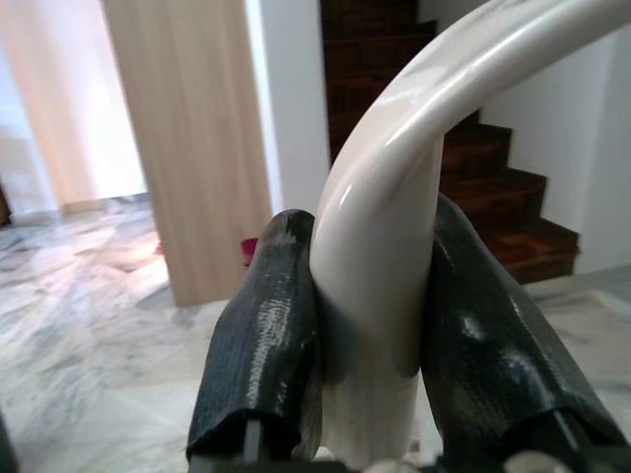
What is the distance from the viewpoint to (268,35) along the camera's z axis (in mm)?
955

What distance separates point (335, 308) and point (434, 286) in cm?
1.6

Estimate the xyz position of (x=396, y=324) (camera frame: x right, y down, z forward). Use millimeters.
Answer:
(13, 16, 65)

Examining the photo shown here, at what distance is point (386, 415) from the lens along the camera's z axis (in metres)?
0.082

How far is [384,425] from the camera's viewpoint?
0.083 metres

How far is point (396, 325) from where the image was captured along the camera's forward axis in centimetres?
6.5

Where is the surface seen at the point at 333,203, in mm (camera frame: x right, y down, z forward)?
(3, -4, 61)

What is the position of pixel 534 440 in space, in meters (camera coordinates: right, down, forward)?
(0.044, 0.042, 0.079)

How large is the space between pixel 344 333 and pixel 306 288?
1.1cm

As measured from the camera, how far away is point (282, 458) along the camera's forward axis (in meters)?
0.079

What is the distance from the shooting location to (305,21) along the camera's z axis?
0.956 meters

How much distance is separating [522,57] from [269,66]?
0.978m

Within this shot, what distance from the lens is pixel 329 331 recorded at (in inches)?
2.72

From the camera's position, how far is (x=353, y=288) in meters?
0.062

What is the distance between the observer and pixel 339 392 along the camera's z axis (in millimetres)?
76
